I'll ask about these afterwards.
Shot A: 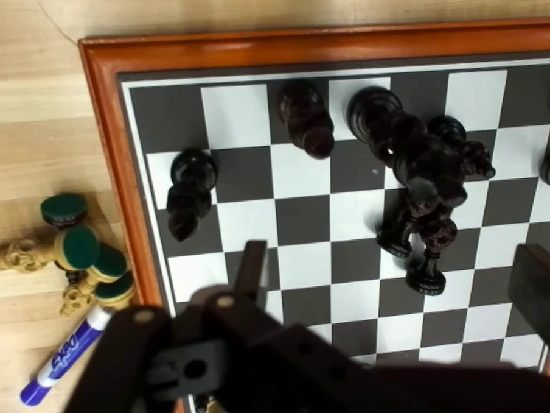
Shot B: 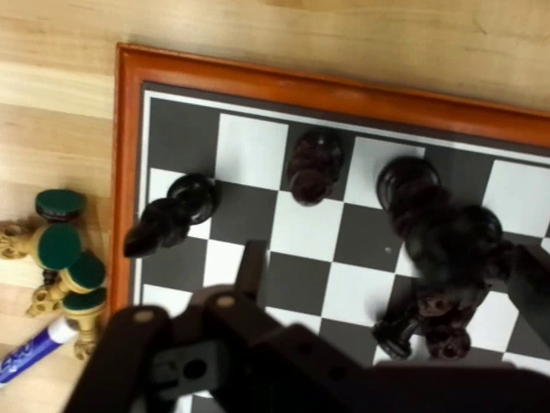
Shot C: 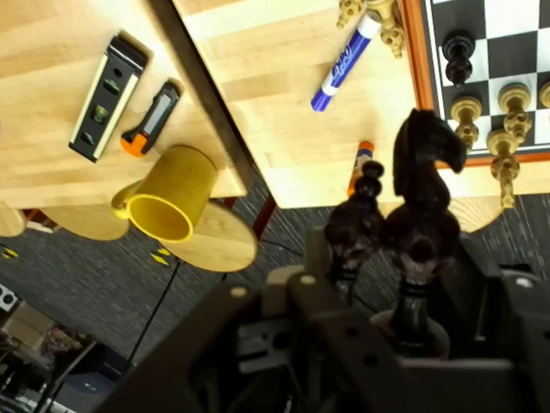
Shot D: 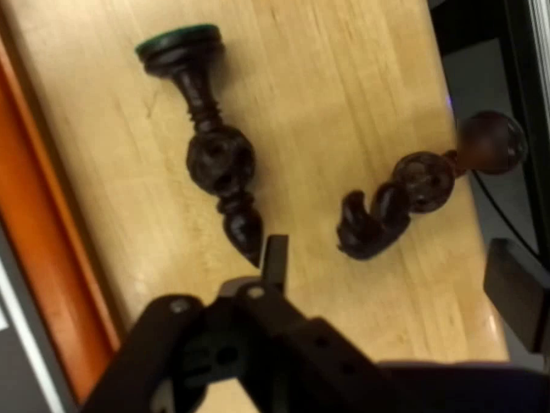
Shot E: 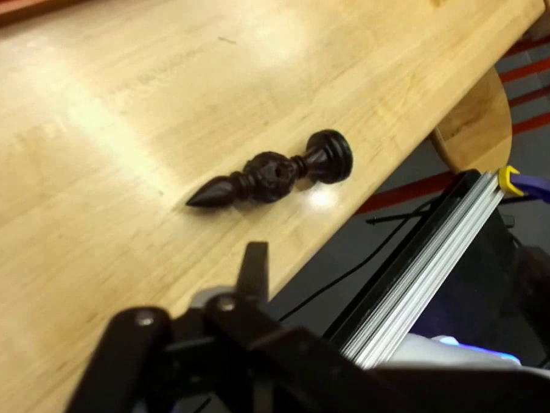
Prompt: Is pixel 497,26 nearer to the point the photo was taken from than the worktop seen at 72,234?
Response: no

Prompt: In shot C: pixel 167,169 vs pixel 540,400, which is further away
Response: pixel 167,169

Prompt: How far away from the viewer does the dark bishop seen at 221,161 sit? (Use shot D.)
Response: 16.3 cm

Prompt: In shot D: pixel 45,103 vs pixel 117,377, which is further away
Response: pixel 45,103

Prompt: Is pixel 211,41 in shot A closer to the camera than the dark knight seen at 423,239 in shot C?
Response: no

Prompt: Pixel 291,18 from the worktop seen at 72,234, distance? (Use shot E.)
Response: 17.6 cm

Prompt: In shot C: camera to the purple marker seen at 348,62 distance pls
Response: 42.8 cm

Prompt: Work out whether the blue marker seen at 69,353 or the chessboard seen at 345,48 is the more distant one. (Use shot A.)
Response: the blue marker

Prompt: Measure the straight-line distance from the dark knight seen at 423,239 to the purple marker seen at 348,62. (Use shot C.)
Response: 32.8 cm

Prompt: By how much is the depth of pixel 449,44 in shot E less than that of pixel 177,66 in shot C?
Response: 14.9 cm

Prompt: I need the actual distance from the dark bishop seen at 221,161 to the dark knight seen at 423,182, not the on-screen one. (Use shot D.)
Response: 8.1 cm

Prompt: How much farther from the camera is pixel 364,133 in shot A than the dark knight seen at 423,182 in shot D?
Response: 9.5 cm

